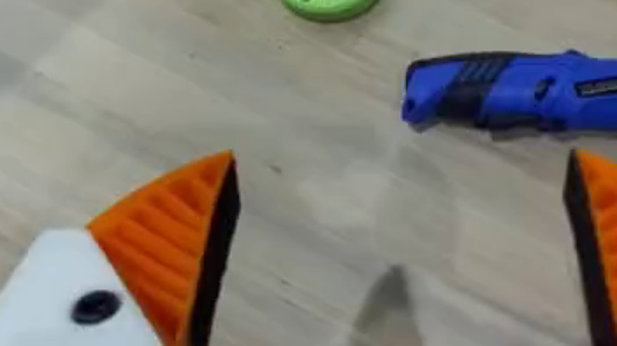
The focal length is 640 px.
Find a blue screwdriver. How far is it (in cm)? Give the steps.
Pixel: (491, 90)
Opposite edges: (586, 128), (587, 56)
Span in the image = √((587 - 586)² + (128 - 56)²) = 72 px
Real span ≈ 4.5 cm
Distance = focal length × real span / span in the image = 640 × 4.5 / 72 = 40.0 cm
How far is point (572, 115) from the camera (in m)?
0.395
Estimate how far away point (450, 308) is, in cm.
40.4
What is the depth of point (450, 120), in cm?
42.2
